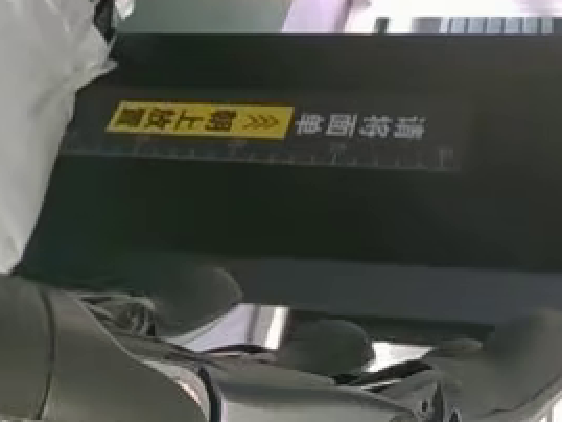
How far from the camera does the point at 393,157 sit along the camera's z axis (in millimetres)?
398

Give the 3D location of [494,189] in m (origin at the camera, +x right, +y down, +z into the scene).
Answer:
(0.090, -0.009, 0.375)

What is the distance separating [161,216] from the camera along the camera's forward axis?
409 mm

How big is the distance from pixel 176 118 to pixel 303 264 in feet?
0.375

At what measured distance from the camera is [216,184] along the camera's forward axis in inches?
16.27

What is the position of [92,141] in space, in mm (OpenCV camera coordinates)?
(-92, -35, 449)

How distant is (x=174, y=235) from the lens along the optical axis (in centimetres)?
40.0

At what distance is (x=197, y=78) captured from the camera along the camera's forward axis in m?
0.462

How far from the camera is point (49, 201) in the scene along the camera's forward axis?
0.430 m

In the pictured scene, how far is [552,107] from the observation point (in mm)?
396

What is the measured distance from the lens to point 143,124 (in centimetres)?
44.8

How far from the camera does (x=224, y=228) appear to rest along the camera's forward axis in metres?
0.396

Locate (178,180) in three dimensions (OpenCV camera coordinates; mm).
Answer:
(-46, -15, 420)
